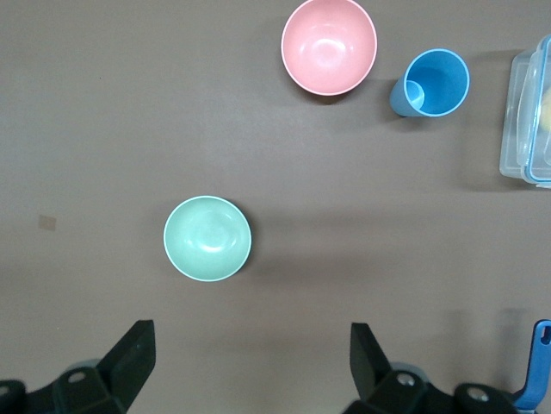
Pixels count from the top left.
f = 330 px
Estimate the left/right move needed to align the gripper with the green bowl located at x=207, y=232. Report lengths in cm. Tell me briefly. About 10.2 cm to the left.
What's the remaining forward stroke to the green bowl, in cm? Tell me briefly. Around 39.4 cm to go.
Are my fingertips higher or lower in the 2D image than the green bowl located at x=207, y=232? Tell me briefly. In the 2D image, the fingertips appear lower than the green bowl located at x=207, y=232.
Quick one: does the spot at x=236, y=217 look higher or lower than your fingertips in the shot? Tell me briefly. In the shot, the spot at x=236, y=217 appears higher than the fingertips.
